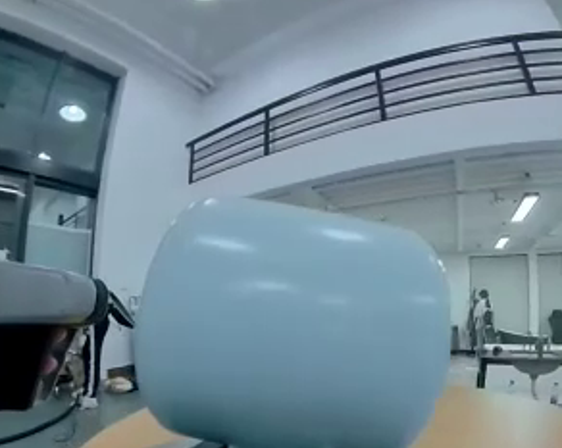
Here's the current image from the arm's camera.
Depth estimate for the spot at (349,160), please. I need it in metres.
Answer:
2.69 meters or so.
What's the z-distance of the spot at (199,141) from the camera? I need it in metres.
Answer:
4.16 meters or so.
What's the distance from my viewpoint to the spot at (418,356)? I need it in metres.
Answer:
Roughly 0.08 meters.
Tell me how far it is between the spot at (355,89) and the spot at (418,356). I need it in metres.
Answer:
Roughly 3.24 meters.
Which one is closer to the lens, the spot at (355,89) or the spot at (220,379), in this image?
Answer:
The spot at (220,379) is closer to the camera.
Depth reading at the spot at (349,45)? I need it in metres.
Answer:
Looks like 3.17 meters.
